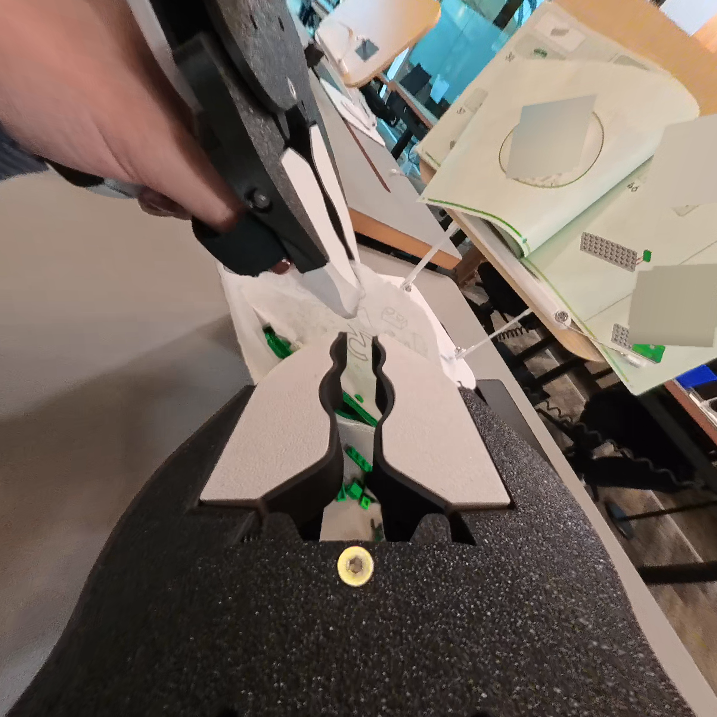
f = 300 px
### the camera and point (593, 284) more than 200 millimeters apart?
yes

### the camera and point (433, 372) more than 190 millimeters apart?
no

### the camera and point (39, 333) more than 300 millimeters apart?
no

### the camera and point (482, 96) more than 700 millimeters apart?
no

